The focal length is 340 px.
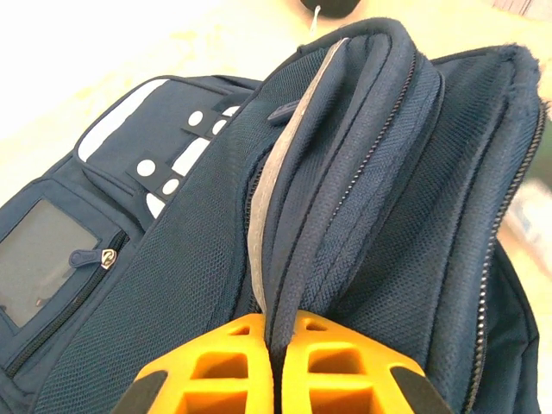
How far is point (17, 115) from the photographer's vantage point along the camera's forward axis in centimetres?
45.9

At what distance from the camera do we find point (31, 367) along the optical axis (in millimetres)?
228

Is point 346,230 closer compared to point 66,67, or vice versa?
point 346,230

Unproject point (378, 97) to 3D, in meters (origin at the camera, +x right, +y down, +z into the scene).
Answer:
(0.028, -0.028, 0.088)

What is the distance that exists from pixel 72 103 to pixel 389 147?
493 millimetres

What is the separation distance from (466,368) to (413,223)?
1.39 inches

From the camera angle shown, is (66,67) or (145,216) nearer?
(145,216)

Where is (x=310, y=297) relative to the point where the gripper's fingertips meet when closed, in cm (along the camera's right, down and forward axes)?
(0.9, -1.0, -0.6)

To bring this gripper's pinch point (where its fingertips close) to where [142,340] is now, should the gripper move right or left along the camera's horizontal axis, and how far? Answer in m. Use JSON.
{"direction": "left", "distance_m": 0.054}

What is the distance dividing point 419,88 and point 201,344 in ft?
0.292

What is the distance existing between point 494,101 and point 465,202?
0.029 meters

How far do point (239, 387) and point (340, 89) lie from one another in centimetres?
9.0

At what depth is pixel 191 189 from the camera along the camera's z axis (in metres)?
0.147

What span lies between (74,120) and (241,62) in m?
0.237

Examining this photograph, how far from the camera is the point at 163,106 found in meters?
0.334

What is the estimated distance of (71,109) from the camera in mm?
451

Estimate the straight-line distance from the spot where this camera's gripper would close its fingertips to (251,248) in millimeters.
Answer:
24

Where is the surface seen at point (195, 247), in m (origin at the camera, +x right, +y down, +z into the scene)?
(-0.031, 0.017, 0.134)

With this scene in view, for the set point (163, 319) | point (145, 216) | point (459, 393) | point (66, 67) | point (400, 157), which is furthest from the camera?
point (66, 67)

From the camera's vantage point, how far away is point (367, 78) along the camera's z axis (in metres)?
0.092

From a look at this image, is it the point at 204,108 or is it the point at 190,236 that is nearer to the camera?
the point at 190,236

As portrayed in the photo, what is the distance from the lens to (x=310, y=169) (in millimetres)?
98

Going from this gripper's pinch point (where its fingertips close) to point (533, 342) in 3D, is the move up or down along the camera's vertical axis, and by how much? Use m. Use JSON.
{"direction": "down", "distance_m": 0.058}

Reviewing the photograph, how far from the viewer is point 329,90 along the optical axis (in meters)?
0.106

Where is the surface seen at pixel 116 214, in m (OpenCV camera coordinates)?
(-0.129, 0.008, 0.278)

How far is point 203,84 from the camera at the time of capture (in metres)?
0.349

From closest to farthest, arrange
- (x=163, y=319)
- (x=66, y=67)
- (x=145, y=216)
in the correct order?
(x=163, y=319) → (x=145, y=216) → (x=66, y=67)
